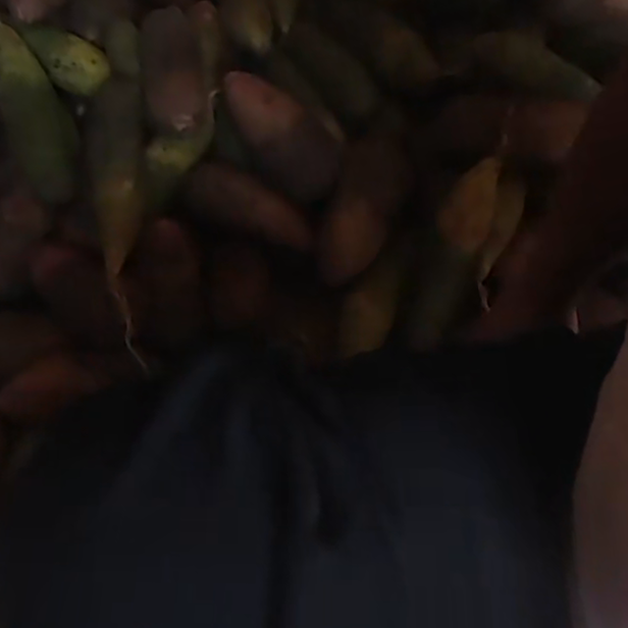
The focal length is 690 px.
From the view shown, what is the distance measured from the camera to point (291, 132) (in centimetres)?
69.9

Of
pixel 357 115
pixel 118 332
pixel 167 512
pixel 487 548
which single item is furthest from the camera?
pixel 357 115

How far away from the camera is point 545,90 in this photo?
68.9 cm

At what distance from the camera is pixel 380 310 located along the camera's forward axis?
0.723 m

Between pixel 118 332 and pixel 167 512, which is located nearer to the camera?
pixel 167 512

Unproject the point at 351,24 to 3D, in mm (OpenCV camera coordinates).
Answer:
(44, -339, 807)

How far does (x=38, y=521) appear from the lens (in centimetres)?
24.3

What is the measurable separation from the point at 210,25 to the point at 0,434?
0.495m

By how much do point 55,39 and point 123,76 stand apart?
0.300 ft

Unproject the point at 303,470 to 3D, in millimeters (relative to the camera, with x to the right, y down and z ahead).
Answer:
(-4, 61, 267)

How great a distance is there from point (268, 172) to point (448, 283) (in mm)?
221

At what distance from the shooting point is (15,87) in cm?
71.8

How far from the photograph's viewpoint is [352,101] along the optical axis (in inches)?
29.76

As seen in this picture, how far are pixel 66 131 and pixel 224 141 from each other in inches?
6.81

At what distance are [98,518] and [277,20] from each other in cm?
74.1

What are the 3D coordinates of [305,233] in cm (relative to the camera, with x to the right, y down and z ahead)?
(-0.9, -8.5, 73.5)

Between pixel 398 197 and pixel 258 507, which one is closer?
pixel 258 507

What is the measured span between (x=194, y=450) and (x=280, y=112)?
1.630ft

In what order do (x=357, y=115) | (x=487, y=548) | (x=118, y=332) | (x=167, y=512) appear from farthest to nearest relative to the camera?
1. (x=357, y=115)
2. (x=118, y=332)
3. (x=487, y=548)
4. (x=167, y=512)

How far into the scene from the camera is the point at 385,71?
0.753 m

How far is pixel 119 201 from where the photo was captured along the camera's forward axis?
25.74 inches

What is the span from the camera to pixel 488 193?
690mm

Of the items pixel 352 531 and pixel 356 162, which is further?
pixel 356 162
